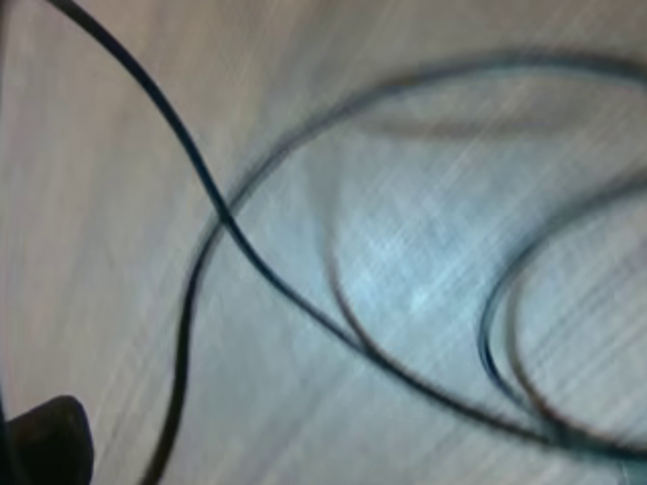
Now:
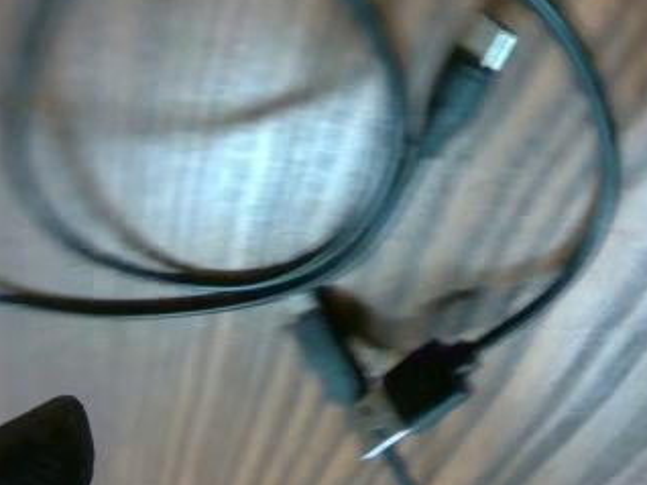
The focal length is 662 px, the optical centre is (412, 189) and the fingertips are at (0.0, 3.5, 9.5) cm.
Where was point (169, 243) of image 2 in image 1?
[553, 389]
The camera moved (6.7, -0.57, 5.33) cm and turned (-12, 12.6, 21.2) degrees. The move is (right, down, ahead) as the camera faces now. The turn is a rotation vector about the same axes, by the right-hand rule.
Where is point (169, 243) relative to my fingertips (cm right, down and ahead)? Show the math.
In image 1: (553, 389)
Lens distortion: small
Without the rotation = (553, 389) rotated by (12, -12.6, -21.2) degrees = (440, 210)
Parallax in x = 440 - 169 = 271 px
Pixels from centre = 440 - 412 = 28 px
Depth = (focal length * move right - pixels from centre * move ahead) / parallax = (662 * 6.7 - 28 * 5.33) / 271 = (4435.4 - 149.24) / 271 = 4286.16 / 271 = 15.8 cm
Right of the camera = (x - centre x) * depth / focal length = (169 - 412) * 15.8 / 662 = -5.8 cm
Down from the camera = (y - centre y) * depth / focal length = (243 - 189) * 15.8 / 662 = 1.3 cm
From the fingertips = (right, down, depth) - fingertips = (-5.8, 1.3, 15.8) - (0.0, 3.5, 9.5) = (-5.8, -2.2, 6.3) cm
If I closed now, would that point be between the fingertips? no
